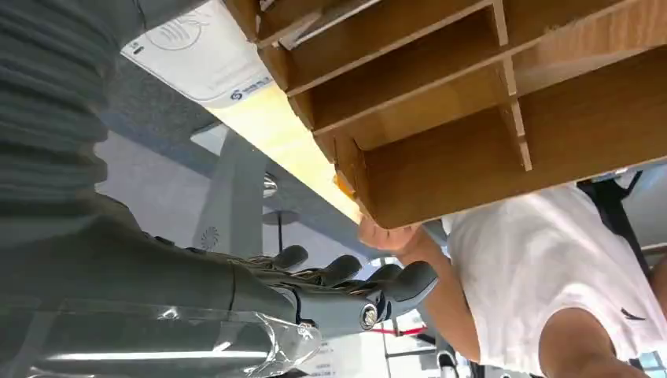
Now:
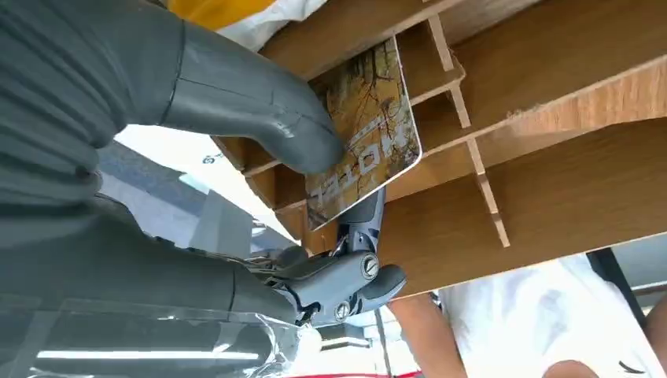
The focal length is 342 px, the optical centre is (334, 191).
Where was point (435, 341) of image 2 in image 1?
[444, 291]
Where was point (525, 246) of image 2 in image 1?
[546, 170]
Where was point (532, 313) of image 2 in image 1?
[540, 264]
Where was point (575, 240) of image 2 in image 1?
[600, 162]
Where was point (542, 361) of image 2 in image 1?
[546, 309]
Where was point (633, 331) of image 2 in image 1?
[638, 282]
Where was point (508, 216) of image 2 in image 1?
[532, 143]
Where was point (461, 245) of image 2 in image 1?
[485, 171]
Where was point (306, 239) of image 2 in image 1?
[339, 164]
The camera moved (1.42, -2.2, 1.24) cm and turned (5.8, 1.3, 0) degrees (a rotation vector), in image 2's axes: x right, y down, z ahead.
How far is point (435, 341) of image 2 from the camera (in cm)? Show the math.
Match in image 1: (444, 291)
Lens distortion: small
Corrected for the turn = (444, 291) rotated by (-5.8, -1.3, 0) degrees = (439, 329)
Disparity in y = 329 - 341 = -12 px
Pixels from centre = 329 - 191 = 138 px
Depth = (focal length * move down - pixels from centre * move ahead) / disparity = (342 * (-2.2) - 138 * 1.24) / (-12) = (-752.4 - 171.12) / (-12) = -923.52 / (-12) = 77.0 cm
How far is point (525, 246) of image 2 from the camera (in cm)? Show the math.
Match in image 1: (546, 170)
Lens distortion: small
Corrected for the turn = (546, 170) rotated by (-5.8, -1.3, 0) degrees = (535, 205)
Disparity in y = 205 - 246 = -41 px
Pixels from centre = 205 - 191 = 14 px
Depth = (focal length * move down - pixels from centre * move ahead) / disparity = (342 * (-2.2) - 14 * 1.24) / (-41) = (-752.4 - 17.36) / (-41) = -769.76 / (-41) = 18.8 cm
